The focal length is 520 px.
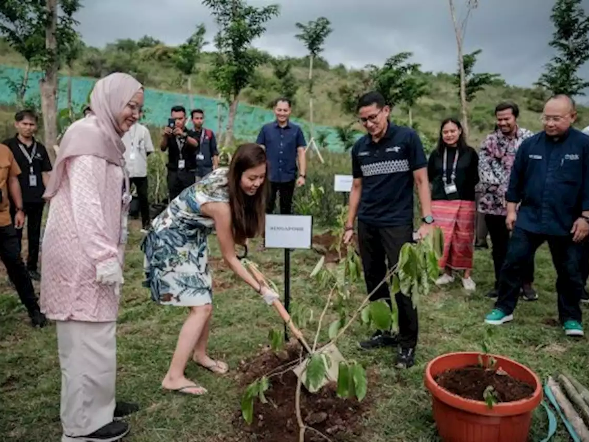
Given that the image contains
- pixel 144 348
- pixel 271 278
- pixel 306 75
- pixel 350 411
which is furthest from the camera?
pixel 306 75

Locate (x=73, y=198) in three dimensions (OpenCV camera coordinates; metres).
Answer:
(-0.88, -0.09, 2.04)

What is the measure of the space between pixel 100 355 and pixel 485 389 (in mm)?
1707

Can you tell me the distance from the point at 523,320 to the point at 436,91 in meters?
26.9

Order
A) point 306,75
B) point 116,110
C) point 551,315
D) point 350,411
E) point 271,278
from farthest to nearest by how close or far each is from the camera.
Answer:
point 306,75 → point 271,278 → point 551,315 → point 350,411 → point 116,110

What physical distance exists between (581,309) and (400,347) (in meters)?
2.03

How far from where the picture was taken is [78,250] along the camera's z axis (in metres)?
2.09

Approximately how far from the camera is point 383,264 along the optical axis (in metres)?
3.34

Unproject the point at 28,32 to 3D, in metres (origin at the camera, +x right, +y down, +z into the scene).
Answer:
(-4.26, -3.02, 8.19)

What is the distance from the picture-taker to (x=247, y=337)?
3.63 meters

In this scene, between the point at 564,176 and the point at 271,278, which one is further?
the point at 271,278

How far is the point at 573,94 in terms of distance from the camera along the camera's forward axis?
37.8 ft

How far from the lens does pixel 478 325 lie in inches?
154

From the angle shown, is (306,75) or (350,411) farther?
(306,75)

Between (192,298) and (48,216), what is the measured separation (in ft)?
2.79

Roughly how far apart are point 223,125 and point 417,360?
17.4 metres

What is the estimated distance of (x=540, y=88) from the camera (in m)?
26.5

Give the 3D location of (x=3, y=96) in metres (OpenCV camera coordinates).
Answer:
(-10.19, -4.35, 17.88)

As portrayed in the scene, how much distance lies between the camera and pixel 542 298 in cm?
457

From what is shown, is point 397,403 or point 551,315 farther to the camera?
point 551,315

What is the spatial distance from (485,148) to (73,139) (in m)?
3.62

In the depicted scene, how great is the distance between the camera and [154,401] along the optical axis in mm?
2808

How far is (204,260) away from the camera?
2.78 metres
